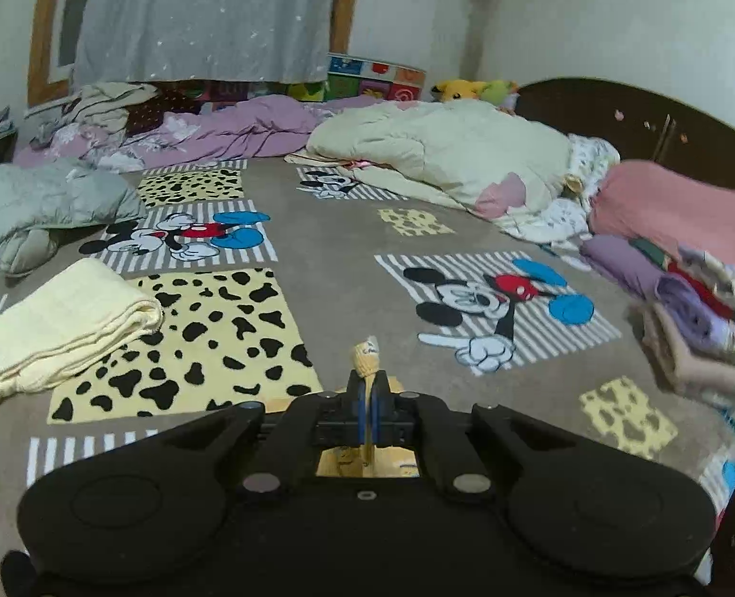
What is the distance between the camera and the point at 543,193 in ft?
2.902

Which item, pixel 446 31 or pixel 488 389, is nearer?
pixel 488 389

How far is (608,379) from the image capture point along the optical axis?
42.2cm

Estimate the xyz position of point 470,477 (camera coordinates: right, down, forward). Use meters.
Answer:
(0.020, 0.035, 0.062)

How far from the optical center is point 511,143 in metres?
0.899

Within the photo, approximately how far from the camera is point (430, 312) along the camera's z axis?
495 mm

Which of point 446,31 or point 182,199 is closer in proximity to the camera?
point 182,199

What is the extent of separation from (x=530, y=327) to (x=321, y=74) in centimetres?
142.6

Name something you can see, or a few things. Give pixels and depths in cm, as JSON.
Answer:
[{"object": "folded cream blanket", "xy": [65, 318], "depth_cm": 31.3}, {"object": "bed", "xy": [347, 256], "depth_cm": 59.9}]

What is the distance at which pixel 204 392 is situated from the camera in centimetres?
32.2

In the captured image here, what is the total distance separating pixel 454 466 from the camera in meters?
0.066

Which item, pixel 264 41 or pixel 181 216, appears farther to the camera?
pixel 264 41

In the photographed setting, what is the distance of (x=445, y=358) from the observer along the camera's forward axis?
42.3 cm

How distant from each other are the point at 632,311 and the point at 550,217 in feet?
1.176

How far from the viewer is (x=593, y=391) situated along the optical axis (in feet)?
1.312

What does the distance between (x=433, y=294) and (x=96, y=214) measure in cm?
66.0

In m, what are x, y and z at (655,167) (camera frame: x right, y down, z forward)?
(0.900, -0.408, 0.782)

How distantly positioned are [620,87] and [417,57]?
3.362ft
